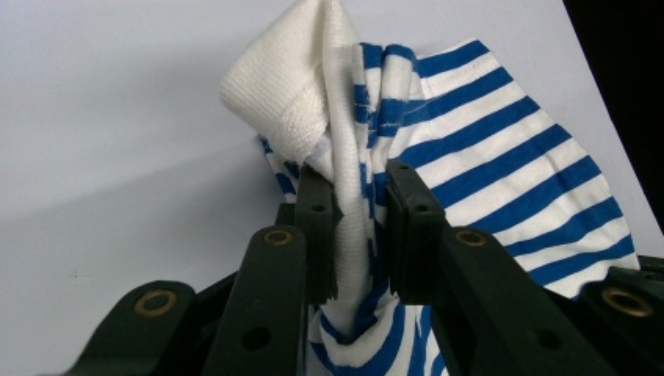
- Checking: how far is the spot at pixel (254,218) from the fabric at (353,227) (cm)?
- About 5.8 cm
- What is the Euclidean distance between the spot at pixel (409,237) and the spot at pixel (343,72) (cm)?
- About 4.8 cm
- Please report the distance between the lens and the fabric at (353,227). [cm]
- About 9.1 cm
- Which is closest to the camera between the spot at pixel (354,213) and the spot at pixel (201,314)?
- The spot at pixel (201,314)
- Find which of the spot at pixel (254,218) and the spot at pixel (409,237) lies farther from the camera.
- The spot at pixel (254,218)
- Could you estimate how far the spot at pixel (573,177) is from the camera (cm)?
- About 24.0 cm
